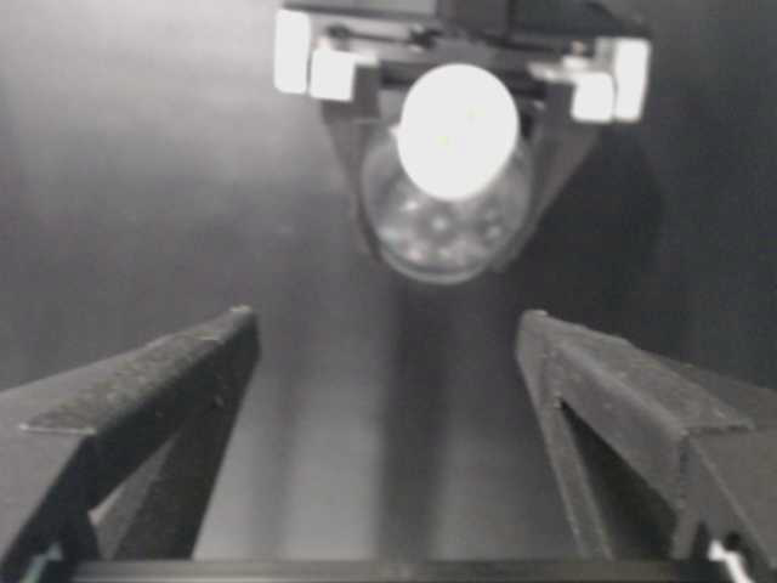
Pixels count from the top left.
Jaw opening for the white cap? Tell me briefly.
=> A grasp on the white cap requires a jaw opening of about 3.5 cm.
How far off is the white cap from whoever took this picture? Tell me briefly.
=> The range from the camera to the white cap is 22.9 cm.
